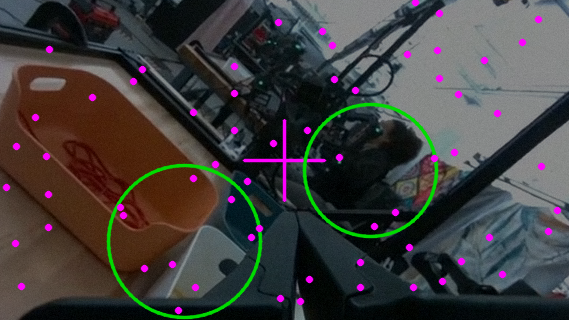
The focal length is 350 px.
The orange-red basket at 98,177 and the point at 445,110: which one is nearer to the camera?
the orange-red basket at 98,177
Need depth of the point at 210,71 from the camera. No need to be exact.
about 1.8 m
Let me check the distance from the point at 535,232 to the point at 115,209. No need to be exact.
about 3.0 m
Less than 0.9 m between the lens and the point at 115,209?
yes
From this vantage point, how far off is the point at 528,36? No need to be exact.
about 3.4 m
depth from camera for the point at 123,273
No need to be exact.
about 0.3 m
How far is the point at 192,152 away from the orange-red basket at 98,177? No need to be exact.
about 0.3 m
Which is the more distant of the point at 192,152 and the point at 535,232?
the point at 535,232
